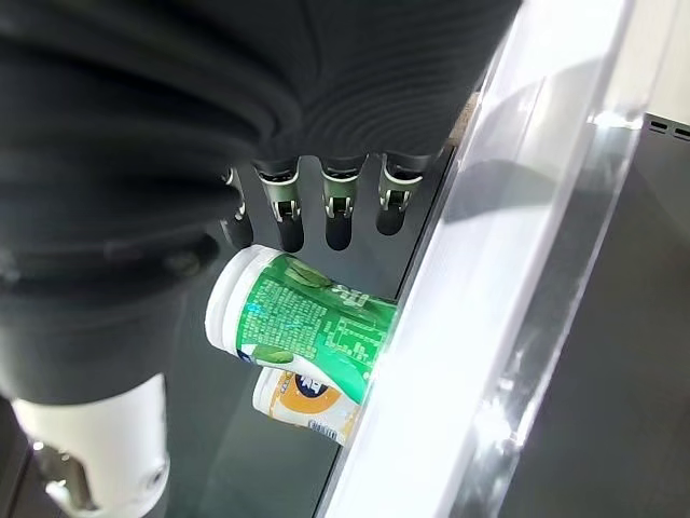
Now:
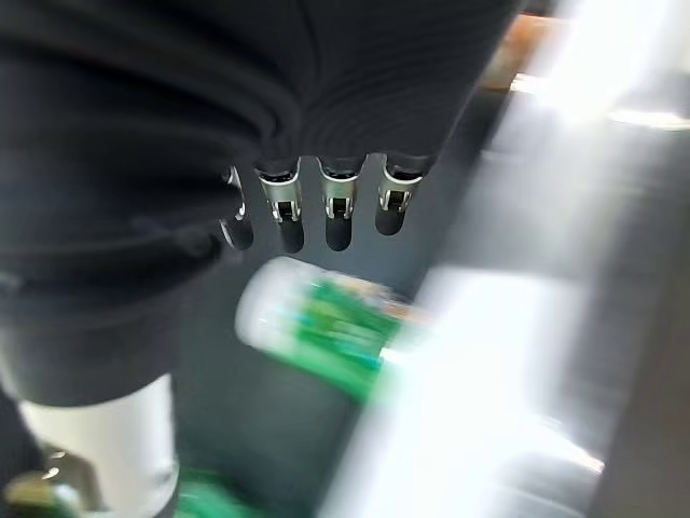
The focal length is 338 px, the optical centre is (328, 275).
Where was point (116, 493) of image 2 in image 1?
on the gripper
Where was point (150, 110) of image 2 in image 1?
on the gripper
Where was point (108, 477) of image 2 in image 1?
on the gripper
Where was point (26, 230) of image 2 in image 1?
on the gripper
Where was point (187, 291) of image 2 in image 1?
on the gripper
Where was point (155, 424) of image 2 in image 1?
on the gripper
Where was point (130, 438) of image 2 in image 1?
on the gripper
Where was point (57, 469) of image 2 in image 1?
on the gripper
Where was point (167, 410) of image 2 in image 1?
on the gripper
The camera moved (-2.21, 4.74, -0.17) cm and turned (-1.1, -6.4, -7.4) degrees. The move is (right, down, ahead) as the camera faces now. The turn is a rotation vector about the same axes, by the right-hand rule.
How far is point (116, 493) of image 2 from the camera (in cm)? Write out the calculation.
In image 1: it moves with the camera, so can't triangulate
Estimated depth ≈ 7.1 cm
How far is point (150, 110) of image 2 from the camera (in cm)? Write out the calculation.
In image 1: it moves with the camera, so can't triangulate
Estimated depth ≈ 4.3 cm
